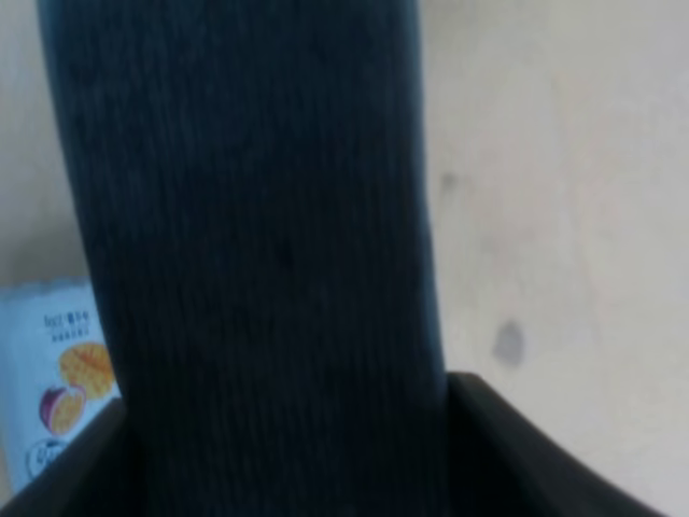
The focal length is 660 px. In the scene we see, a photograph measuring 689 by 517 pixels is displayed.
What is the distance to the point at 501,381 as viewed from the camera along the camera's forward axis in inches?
13.61

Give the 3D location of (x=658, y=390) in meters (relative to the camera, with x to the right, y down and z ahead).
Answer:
(0.171, 0.066, 0.371)

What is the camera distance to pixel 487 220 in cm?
33.6

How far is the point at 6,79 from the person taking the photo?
27.3 centimetres

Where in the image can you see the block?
(259, 248)

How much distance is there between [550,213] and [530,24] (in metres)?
0.095

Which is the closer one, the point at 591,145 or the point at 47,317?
the point at 47,317

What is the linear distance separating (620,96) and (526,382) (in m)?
0.158

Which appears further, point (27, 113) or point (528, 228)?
point (528, 228)

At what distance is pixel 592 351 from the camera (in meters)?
0.358

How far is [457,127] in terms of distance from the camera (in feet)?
1.074

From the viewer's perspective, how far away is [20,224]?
0.279m

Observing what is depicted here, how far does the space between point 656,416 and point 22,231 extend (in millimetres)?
336

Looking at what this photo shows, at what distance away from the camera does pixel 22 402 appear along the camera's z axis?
24.5cm

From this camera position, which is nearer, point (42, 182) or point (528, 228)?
point (42, 182)

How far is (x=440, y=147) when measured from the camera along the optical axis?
32.6 centimetres

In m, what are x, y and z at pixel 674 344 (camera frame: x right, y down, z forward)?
(0.180, 0.040, 0.371)

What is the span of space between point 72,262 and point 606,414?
0.283m
